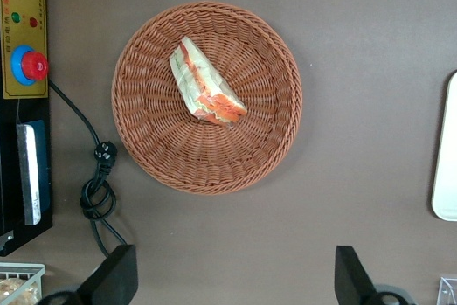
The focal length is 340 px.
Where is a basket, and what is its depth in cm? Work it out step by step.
Position in the image: (270, 147)
Endpoints: (206, 2), (206, 194)
Size in the image = 194 - 2 = 192 px
Actual size ≈ 29.2 cm
Depth = focal length * actual size / size in the image = 340 * 29.2 / 192 = 51.7 cm
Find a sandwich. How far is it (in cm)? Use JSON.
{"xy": [205, 93], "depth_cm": 43.9}
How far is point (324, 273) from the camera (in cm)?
61.6
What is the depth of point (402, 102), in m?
0.567
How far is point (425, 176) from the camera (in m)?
0.586
